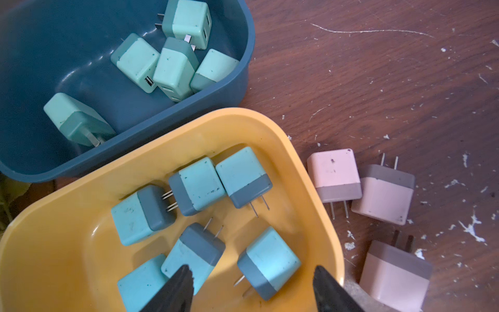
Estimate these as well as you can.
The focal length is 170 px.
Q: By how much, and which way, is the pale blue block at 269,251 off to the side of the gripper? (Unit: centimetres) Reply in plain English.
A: The left/right displacement of the pale blue block at 269,251 relative to the tool tip is 1.7 cm to the right.
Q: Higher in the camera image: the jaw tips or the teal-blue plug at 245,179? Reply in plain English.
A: The teal-blue plug at 245,179 is higher in the camera image.
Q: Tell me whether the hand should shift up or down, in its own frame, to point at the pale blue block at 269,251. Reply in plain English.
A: In the tool frame, pointing straight at the pale blue block at 269,251 requires the gripper to move down.
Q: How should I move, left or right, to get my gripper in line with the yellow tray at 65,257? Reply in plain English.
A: Aligning the TCP with the yellow tray at 65,257 requires a shift to the left.
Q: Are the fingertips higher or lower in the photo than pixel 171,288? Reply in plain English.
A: In the photo, the fingertips appear higher than pixel 171,288.
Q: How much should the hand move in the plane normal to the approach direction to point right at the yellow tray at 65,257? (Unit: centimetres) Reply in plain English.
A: In the gripper's frame, pointing the fingers straight at the yellow tray at 65,257 calls for a shift of 18.3 cm to the left and 6.2 cm down.
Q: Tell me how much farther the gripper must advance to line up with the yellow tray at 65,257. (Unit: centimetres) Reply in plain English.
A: Ignoring sideways offset, the yellow tray at 65,257 is ahead of the fingertips along the gripper's axis by 5.5 cm.
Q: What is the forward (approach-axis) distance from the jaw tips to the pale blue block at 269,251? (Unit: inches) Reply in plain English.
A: Depth-wise, along the approach, the pale blue block at 269,251 lies in front of the fingers by 1.7 in.
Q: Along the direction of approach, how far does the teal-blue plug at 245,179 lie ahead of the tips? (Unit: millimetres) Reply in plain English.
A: The forward offset of the teal-blue plug at 245,179 from the gripper's fingertips along the approach axis is 80 mm.
